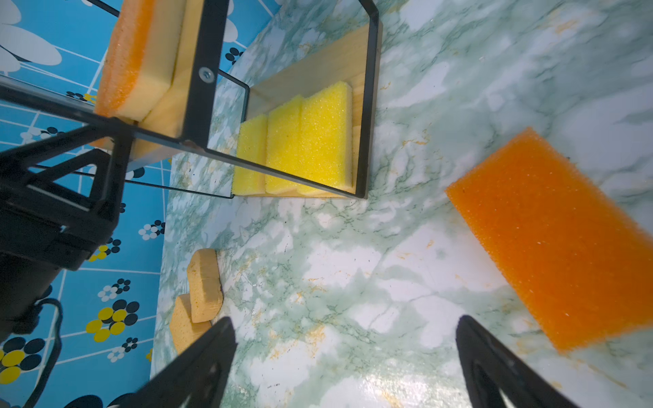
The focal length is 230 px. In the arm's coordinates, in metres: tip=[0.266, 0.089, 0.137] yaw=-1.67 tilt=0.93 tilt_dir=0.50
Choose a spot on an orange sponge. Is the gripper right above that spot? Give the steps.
Orange sponge: pixel (568, 248)
Spot straight below the gripper: (433, 293)
Error right in the picture: about 0.087 m
Error up in the picture: about 0.031 m
Picture right, in the arm's axes = (cos(yaw), sin(yaw)) = (cos(-1.67), sin(-1.67)) = (-0.099, -0.995)
Picture up, in the arm's axes = (-sin(yaw), cos(yaw)) = (0.995, -0.099)
Move = error right * picture right + error up * picture up = 0.087 * (-0.099, -0.995) + 0.031 * (0.995, -0.099) = (0.022, -0.090) m
Goal = tip + move = (0.266, 0.089) + (0.022, -0.090) = (0.288, -0.001) m
Length of the move = sqrt(0.022^2 + (-0.090)^2) = 0.093 m
Lined up (within 0.02 m)? 0.093 >= 0.02, so no
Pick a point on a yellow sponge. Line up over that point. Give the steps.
Yellow sponge: pixel (327, 106)
Spot straight below the gripper: (433, 293)
Error right in the picture: about -0.089 m
Error up in the picture: about 0.187 m
Picture right, in the arm's axes = (cos(yaw), sin(yaw)) = (cos(-1.67), sin(-1.67)) = (-0.099, -0.995)
Picture up, in the arm's axes = (-sin(yaw), cos(yaw)) = (0.995, -0.099)
Move = error right * picture right + error up * picture up = -0.089 * (-0.099, -0.995) + 0.187 * (0.995, -0.099) = (0.195, 0.070) m
Goal = tip + move = (0.266, 0.089) + (0.195, 0.070) = (0.461, 0.159) m
Length of the move = sqrt(0.195^2 + 0.070^2) = 0.207 m
Lined up before the move (within 0.02 m)? 0.207 >= 0.02, so no
